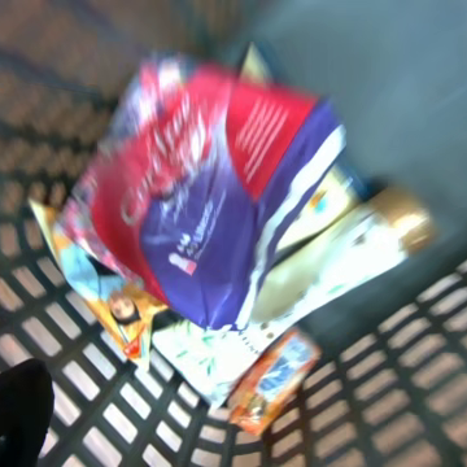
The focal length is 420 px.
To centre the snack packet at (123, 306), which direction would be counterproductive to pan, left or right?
right
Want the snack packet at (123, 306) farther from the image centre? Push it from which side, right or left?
right
